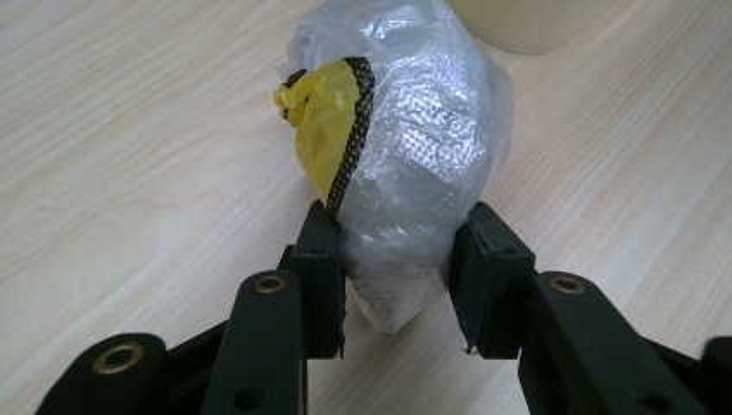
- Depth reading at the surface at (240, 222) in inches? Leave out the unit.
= 5.2
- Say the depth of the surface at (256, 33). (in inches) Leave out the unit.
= 6.5
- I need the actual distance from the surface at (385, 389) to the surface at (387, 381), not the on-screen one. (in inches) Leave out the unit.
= 0.1
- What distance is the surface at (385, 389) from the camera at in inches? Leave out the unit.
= 4.3
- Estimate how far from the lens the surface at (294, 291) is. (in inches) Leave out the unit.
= 2.7
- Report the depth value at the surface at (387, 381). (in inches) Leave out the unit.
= 4.4
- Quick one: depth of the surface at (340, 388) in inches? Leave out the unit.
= 4.3
